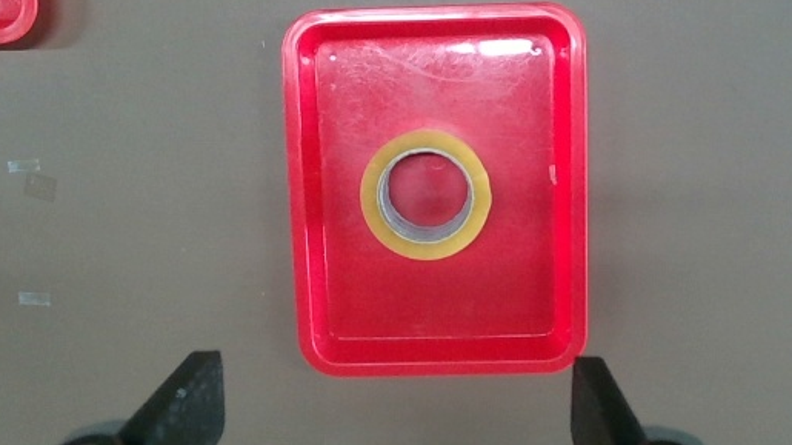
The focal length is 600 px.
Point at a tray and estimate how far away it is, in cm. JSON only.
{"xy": [331, 305], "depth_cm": 57.0}
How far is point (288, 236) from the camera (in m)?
0.57
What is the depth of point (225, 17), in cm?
54.9
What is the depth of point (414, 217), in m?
0.56
